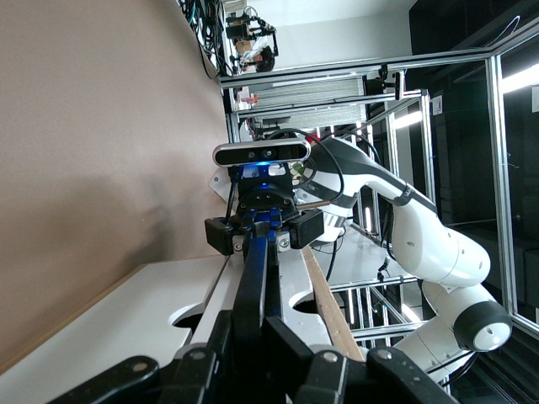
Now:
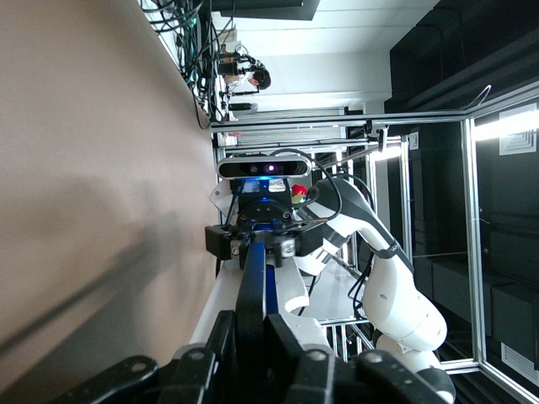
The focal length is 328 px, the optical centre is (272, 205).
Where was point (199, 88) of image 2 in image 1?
[204, 37]
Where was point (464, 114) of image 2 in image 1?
[489, 50]
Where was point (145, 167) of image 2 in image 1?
[140, 72]
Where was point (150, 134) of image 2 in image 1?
[145, 43]
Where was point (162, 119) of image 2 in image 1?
[161, 39]
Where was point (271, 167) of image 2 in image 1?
moved
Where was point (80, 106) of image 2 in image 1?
out of view
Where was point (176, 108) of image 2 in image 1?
[177, 39]
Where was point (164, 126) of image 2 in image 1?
[163, 47]
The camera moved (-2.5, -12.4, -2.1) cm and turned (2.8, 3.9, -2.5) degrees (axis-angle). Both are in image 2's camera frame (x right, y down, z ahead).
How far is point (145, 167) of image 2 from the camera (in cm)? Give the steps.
In image 1: (140, 72)
Lens distortion: small
Corrected for the turn = (140, 72) rotated by (-2.8, -3.9, 2.5) degrees = (122, 81)
Shift in y = 81 - 167 = -86 px
Pixels from centre = 81 - 205 = -124 px
Depth = (focal length * move down - pixels from centre * move ahead) / shift = (328 * (-12.4) - (-124) * (-2.1)) / (-86) = (-4067.2 - 260.4) / (-86) = -4327.6 / (-86) = 50.3 cm
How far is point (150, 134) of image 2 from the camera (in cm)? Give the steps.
In image 1: (145, 43)
Lens distortion: small
Corrected for the turn = (145, 43) rotated by (-2.8, -3.9, 2.5) degrees = (129, 52)
Shift in y = 52 - 134 = -82 px
Pixels from centre = 52 - 205 = -153 px
Depth = (focal length * move down - pixels from centre * move ahead) / shift = (328 * (-12.4) - (-153) * (-2.1)) / (-82) = (-4067.2 - 321.3) / (-82) = -4388.5 / (-82) = 53.5 cm
